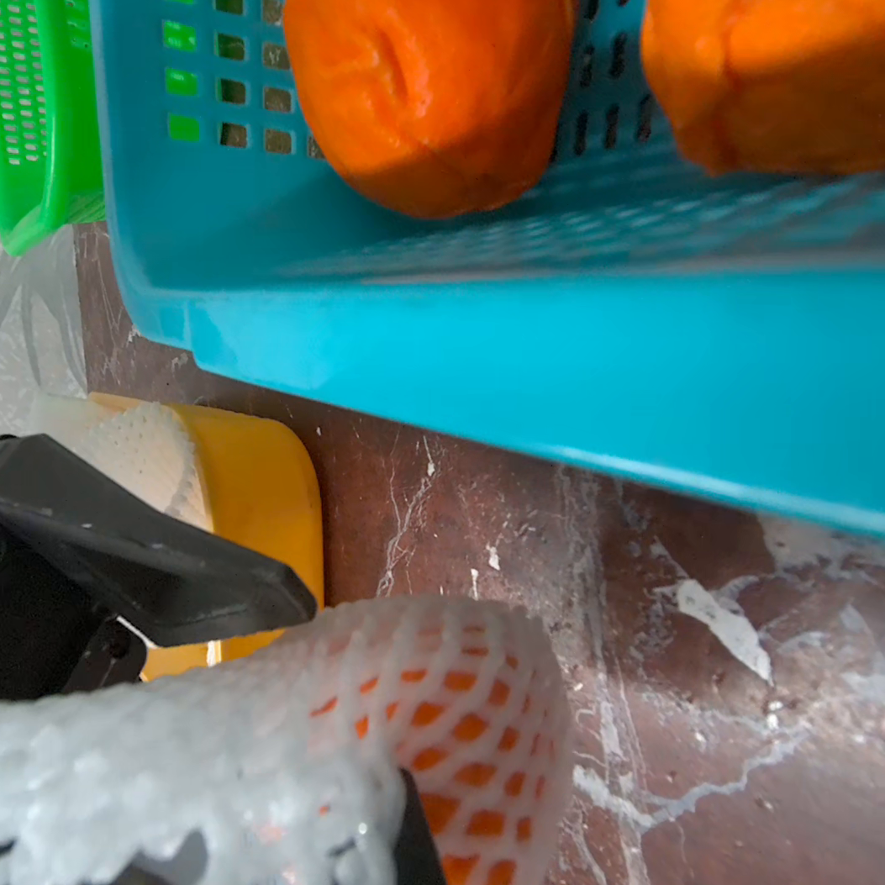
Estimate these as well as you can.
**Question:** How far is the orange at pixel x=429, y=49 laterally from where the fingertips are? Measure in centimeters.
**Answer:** 1.1 cm to the right.

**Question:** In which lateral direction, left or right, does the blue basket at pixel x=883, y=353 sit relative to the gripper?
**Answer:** Right.

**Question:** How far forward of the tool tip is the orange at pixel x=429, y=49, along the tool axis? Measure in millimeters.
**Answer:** 79 mm.

